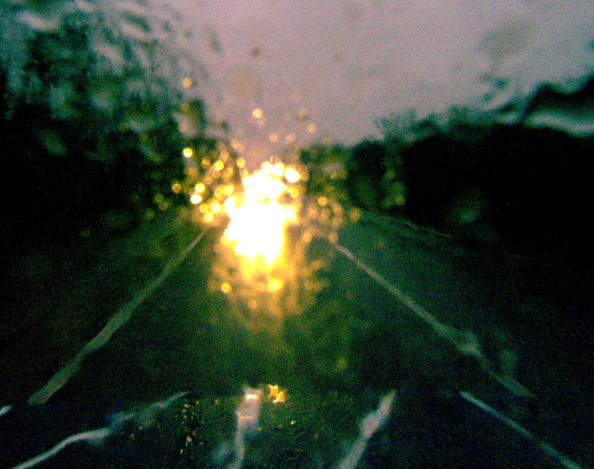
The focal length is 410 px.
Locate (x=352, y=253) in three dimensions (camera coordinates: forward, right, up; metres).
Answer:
(9.30, 1.16, -0.39)

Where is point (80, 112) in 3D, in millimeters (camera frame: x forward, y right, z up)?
(40221, -22981, 12736)

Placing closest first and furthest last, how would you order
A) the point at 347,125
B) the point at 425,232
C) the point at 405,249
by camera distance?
the point at 347,125 < the point at 405,249 < the point at 425,232

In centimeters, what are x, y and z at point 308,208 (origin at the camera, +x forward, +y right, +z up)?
(2261, 50, 141)

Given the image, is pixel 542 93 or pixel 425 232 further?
pixel 542 93

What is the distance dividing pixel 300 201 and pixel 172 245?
18085 millimetres

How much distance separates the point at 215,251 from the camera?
9.73 meters

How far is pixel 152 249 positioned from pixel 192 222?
7.26 metres

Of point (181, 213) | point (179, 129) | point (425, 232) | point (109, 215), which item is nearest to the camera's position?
point (425, 232)

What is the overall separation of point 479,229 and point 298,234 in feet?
34.0

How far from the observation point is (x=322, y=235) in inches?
480

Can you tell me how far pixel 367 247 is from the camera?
10.2m

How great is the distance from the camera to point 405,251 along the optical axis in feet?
32.5

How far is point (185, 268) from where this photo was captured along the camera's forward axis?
7.98 metres

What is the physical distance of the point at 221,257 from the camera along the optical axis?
9049mm

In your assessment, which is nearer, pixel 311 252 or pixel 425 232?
pixel 311 252

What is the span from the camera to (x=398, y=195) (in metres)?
28.3

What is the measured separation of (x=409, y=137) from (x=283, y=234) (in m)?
46.3

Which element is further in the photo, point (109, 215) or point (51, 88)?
point (51, 88)

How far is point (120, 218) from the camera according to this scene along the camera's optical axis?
741 inches

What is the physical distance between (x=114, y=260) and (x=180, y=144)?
161ft

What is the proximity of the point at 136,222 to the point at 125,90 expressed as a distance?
1517 inches

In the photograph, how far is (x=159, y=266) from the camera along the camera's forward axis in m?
8.65
